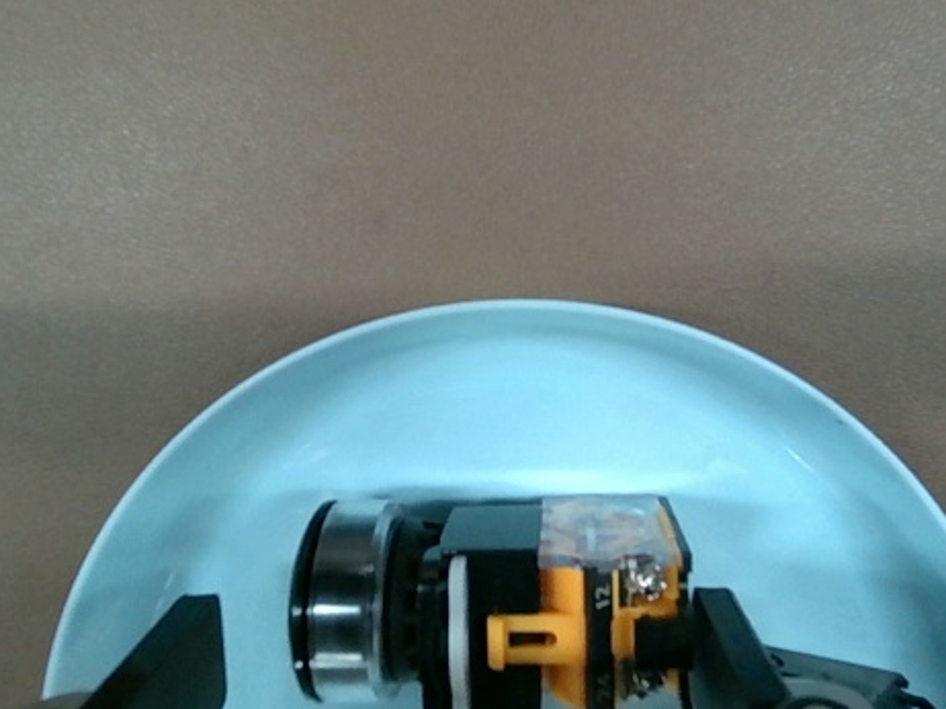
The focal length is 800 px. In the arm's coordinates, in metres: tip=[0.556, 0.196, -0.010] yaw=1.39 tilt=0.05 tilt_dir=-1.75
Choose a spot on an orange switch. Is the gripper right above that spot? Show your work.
Orange switch: pixel (527, 632)
Where the gripper would land: (462, 608)
Offset right in the image ≈ 0.015 m
Offset up in the image ≈ 0.012 m, ignoring height (the point only appears below the landing spot because of the viewpoint)
Image right, in the arm's axes = (cos(yaw), sin(yaw)) = (cos(1.39), sin(1.39)) = (0.180, 0.984)
Image up, in the arm's axes = (-sin(yaw), cos(yaw)) = (-0.984, 0.180)
Move = offset right * image right + offset up * image up = 0.015 * (0.180, 0.984) + 0.012 * (-0.984, 0.180) = (-0.009, 0.017) m
Goal = tip + move = (0.556, 0.196) + (-0.009, 0.017) = (0.547, 0.213) m
Length of the move = sqrt((-0.009)^2 + 0.017^2) = 0.019 m
Lined up (within 0.02 m)? 0.019 < 0.02, so yes
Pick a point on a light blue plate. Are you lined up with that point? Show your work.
Light blue plate: pixel (527, 392)
Where the gripper would land: (462, 608)
Offset right in the image ≈ 0.014 m
Offset up in the image ≈ 0.046 m
Image right, in the arm's axes = (cos(yaw), sin(yaw)) = (cos(1.39), sin(1.39)) = (0.180, 0.984)
Image up, in the arm's axes = (-sin(yaw), cos(yaw)) = (-0.984, 0.180)
Move = offset right * image right + offset up * image up = 0.014 * (0.180, 0.984) + 0.046 * (-0.984, 0.180) = (-0.043, 0.022) m
Goal = tip + move = (0.556, 0.196) + (-0.043, 0.022) = (0.513, 0.218) m
Length of the move = sqrt((-0.043)^2 + 0.022^2) = 0.048 m
Lined up (within 0.02 m)? 0.048 >= 0.02, so no
